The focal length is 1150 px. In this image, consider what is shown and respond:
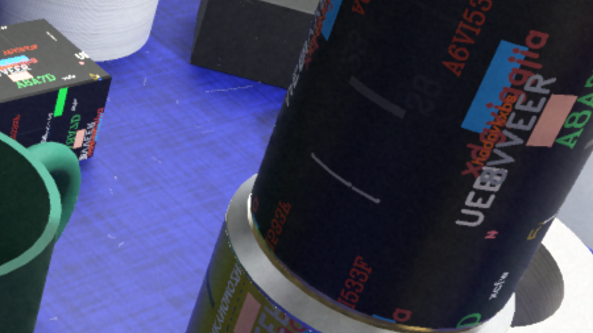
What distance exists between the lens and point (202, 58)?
0.552 metres

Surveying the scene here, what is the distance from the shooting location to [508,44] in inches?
8.42

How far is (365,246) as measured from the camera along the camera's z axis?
0.242 m

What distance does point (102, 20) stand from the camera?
1.697 feet

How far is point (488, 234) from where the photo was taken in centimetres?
24.0

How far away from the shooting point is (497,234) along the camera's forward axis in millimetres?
241

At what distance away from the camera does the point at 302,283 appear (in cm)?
25.4
